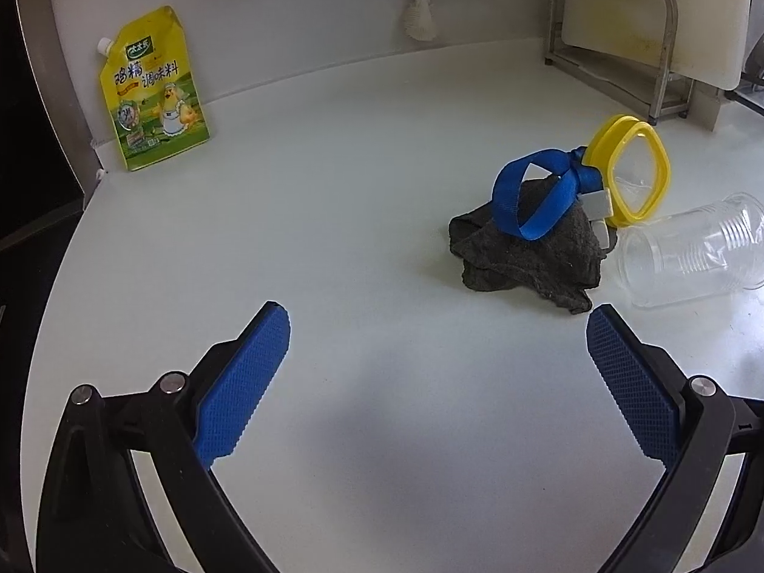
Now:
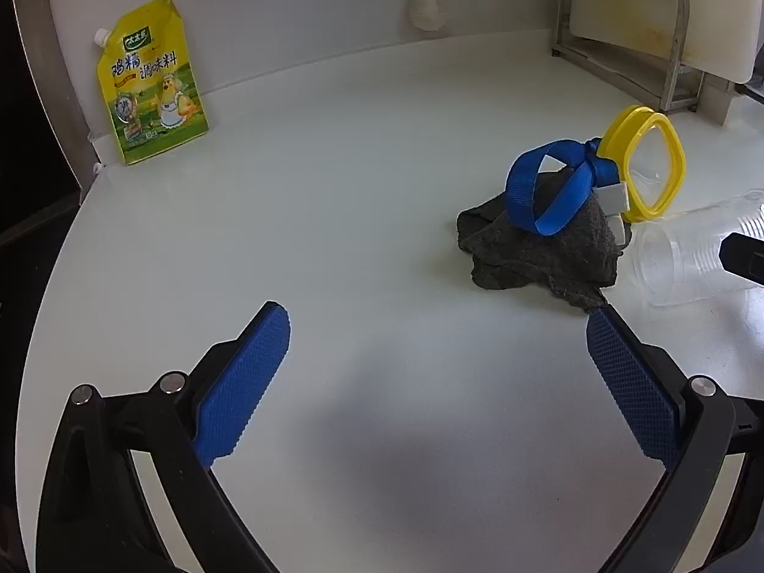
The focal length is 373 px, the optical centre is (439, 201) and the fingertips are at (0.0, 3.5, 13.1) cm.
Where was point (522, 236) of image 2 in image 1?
[509, 241]
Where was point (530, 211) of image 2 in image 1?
[515, 217]
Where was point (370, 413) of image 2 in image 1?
[367, 413]
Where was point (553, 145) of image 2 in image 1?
[538, 154]
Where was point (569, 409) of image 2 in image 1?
[557, 405]
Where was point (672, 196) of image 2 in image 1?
[657, 202]
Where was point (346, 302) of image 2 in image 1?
[342, 304]
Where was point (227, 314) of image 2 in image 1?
[229, 316]
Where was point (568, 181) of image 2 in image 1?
[554, 188]
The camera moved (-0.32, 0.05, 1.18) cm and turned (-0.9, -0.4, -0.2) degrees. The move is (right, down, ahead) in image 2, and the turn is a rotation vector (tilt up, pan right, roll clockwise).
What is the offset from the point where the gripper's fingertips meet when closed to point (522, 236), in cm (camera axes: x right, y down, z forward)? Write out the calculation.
In image 1: (509, 241)
Lens distortion: small
Corrected for the turn = (509, 241) rotated by (0.9, 0.4, 0.2) degrees = (511, 235)
Shift in x = 511 - 522 = -11 px
Pixels from centre = 511 - 439 = 72 px
Depth = (focal length * move right - pixels from centre * move ahead) / shift = (373 * (-0.32) - 72 * 1.18) / (-11) = (-119.36 - 84.96) / (-11) = -204.32 / (-11) = 18.6 cm
Right of the camera = (x - centre x) * depth / focal length = (522 - 439) * 18.6 / 373 = 4.1 cm
Down from the camera = (y - centre y) * depth / focal length = (236 - 201) * 18.6 / 373 = 1.7 cm
From the fingertips = (right, down, depth) - fingertips = (4.1, 1.7, 18.6) - (0.0, 3.5, 13.1) = (4.1, -1.8, 5.5) cm
Would closing now pinch that exact spot? no
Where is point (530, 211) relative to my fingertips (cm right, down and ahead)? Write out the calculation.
In image 1: (515, 217)
Lens distortion: too large to triangulate
Depth by eye ~ 16.3 cm
Right of the camera = (x - centre x) * depth / focal length = (530 - 439) * 16.3 / 373 = 4.0 cm
Down from the camera = (y - centre y) * depth / focal length = (211 - 201) * 16.3 / 373 = 0.4 cm
From the fingertips = (right, down, depth) - fingertips = (4.0, 0.4, 16.3) - (0.0, 3.5, 13.1) = (4.0, -3.1, 3.2) cm
Would closing now pinch that exact spot? no
